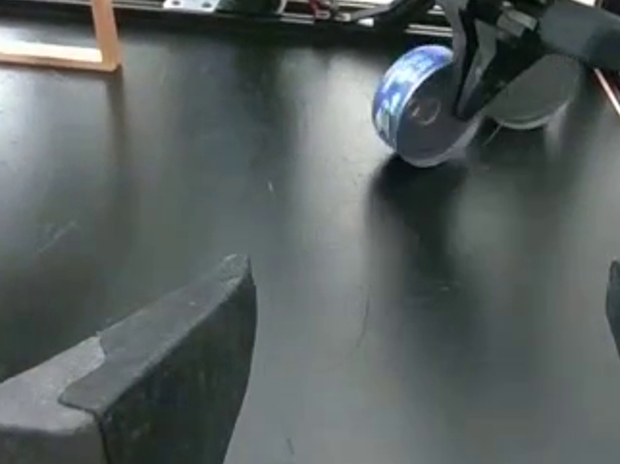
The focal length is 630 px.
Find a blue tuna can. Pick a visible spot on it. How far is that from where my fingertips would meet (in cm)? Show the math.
Where the fingertips would meet: at (436, 284), depth ≈ 11.0 cm
Blue tuna can: at (422, 131), depth ≈ 43.9 cm
Ahead = object depth - fingertip depth = 43.9 - 11.0 = 32.9 cm
Right of the fingertips ≈ 2.0 cm
Down from the fingertips ≈ -4.9 cm
Total distance = √(ahead² + right² + down²) = √(32.9² + 2.0² + (-4.9)²) = 33.3 cm
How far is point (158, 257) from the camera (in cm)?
37.1
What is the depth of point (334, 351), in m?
0.33
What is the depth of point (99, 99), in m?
0.50
